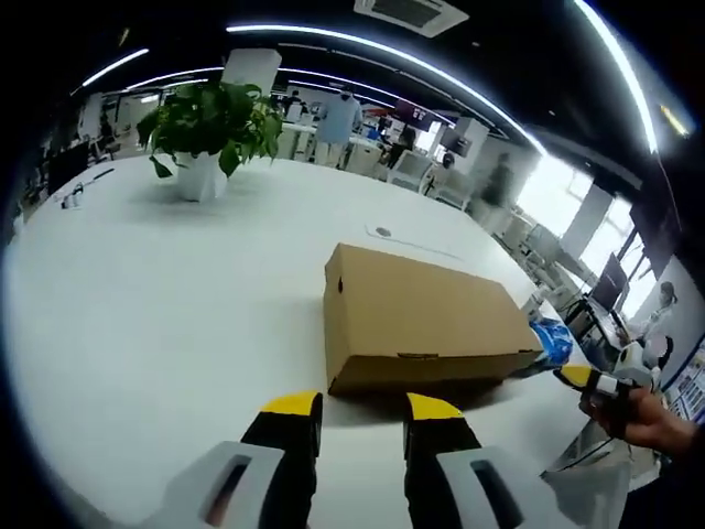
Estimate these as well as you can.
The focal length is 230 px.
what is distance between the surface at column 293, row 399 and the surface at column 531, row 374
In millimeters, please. About 455 mm.
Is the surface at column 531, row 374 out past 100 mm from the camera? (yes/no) Yes.
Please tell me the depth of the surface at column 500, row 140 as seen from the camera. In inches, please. About 151.9 in.
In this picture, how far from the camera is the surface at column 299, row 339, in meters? About 0.264 m.
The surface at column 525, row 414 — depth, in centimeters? About 26.6 cm.
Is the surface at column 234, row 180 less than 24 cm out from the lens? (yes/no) No.
